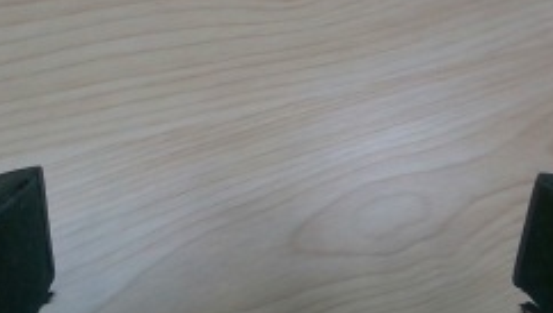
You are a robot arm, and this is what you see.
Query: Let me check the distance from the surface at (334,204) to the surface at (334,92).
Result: Somewhere around 1.7 in.
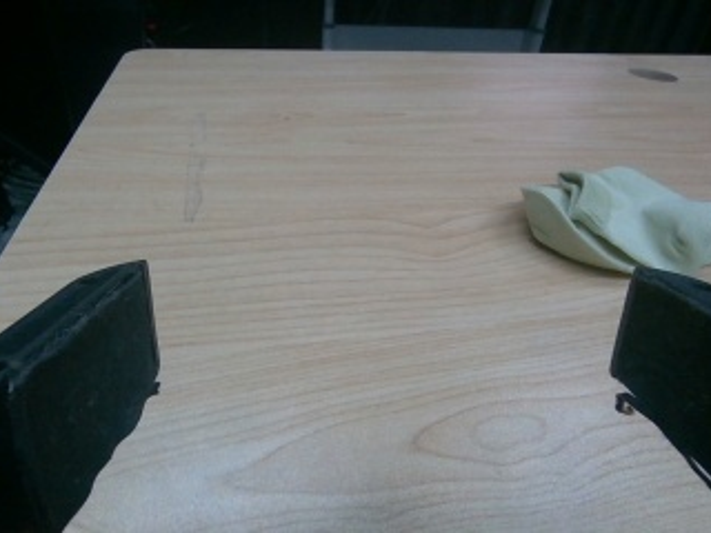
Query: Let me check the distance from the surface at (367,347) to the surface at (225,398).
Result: Somewhere around 2.1 in.
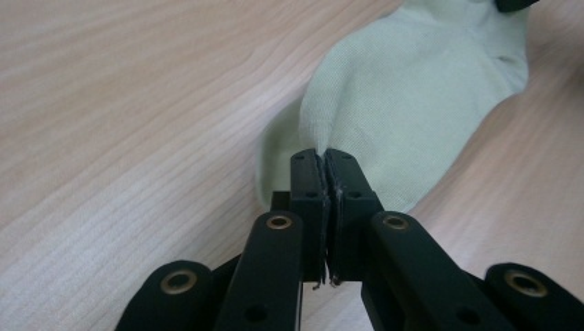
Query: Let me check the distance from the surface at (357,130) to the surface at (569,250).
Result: Somewhere around 5.7 in.
